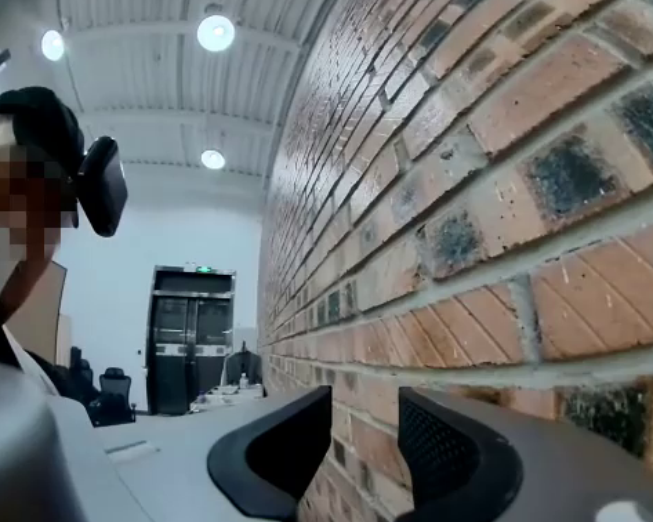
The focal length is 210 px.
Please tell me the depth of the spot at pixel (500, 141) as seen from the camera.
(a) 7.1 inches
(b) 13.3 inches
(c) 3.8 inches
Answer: c
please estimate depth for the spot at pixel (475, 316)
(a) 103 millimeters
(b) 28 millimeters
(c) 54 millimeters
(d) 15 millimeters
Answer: a
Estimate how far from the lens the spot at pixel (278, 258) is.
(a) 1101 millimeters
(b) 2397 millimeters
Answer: a
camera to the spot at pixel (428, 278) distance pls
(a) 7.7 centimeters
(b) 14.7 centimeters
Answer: b
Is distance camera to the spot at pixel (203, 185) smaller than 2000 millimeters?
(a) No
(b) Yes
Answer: a
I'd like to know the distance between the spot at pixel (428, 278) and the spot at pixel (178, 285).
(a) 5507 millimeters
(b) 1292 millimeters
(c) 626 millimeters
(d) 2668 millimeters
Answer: a
